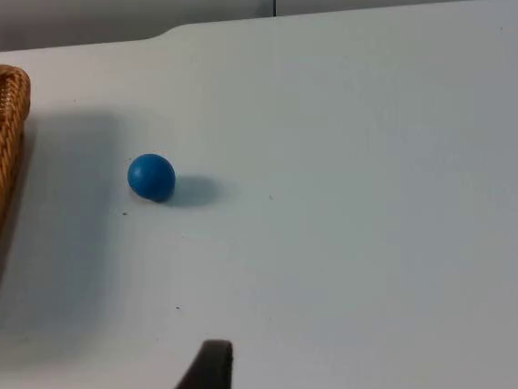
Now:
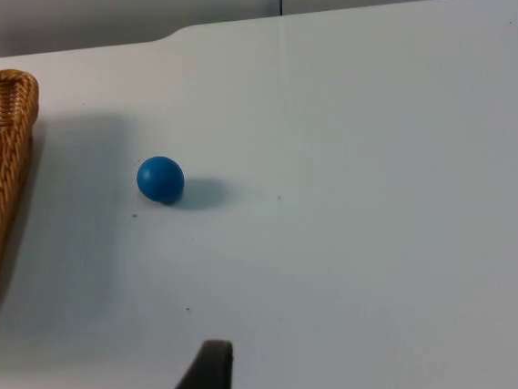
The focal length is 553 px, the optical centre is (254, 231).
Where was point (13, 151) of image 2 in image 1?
[4, 147]
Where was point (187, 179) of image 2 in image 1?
[178, 178]
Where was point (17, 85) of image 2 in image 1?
[8, 80]
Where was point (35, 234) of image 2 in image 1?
[26, 230]
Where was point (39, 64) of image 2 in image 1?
[32, 59]
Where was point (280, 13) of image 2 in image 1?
[274, 14]
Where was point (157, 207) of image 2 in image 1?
[148, 204]
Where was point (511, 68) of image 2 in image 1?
[499, 73]
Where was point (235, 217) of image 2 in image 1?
[226, 215]
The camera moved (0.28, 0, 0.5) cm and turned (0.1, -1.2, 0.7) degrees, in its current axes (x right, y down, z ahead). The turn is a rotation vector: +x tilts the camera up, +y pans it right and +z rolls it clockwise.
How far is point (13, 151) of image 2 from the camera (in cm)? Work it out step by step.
In image 1: (4, 147)
Lens distortion: small
Without the rotation = (4, 147) rotated by (-0.1, 1.2, -0.7) degrees = (17, 152)
Disparity in x = 17 - 13 = 4 px, too small to triangulate
Depth: about 50.9 cm
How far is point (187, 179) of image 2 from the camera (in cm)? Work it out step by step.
In image 1: (178, 178)
Lens distortion: small
Without the rotation = (178, 178) rotated by (-0.1, 1.2, -0.7) degrees = (189, 180)
Disparity in x = 189 - 187 = 2 px, too small to triangulate
Depth: about 54.3 cm
